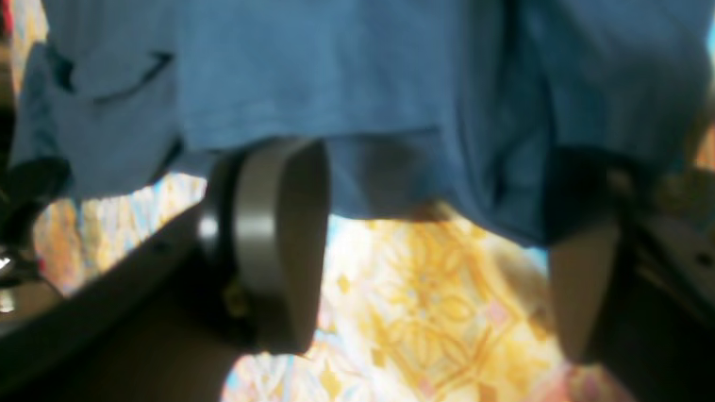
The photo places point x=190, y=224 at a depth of 3.7 in.
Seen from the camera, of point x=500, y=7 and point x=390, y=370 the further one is point x=390, y=370.
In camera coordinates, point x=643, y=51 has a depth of 3.5 in.
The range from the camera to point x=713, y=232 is 3.8 in.
